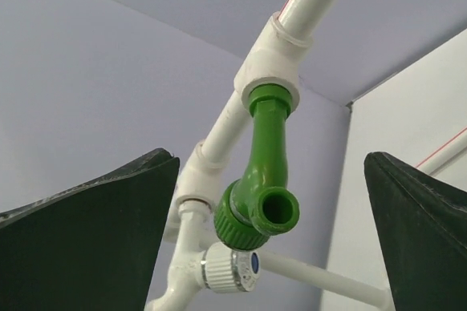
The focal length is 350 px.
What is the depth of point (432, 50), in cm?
75.0
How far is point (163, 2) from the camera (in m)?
0.789
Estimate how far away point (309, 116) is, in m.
0.964
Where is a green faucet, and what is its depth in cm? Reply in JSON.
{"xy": [257, 208], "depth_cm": 15.2}
